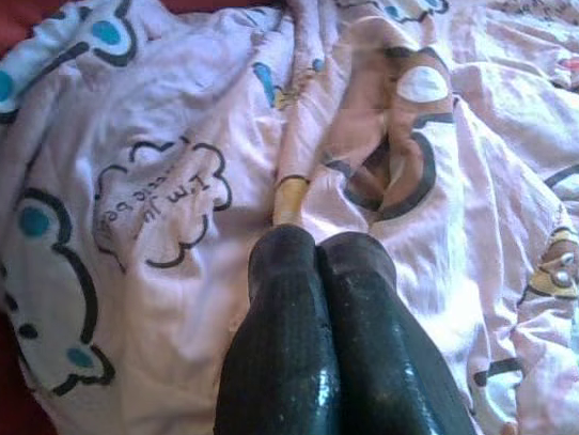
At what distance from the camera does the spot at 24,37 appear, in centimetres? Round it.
36 centimetres.
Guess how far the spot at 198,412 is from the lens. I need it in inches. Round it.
13 inches.
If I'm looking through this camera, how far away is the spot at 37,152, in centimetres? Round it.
36 centimetres.
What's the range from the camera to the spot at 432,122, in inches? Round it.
14 inches.
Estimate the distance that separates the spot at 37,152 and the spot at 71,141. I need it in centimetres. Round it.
3 centimetres.
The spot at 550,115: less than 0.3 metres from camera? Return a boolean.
False
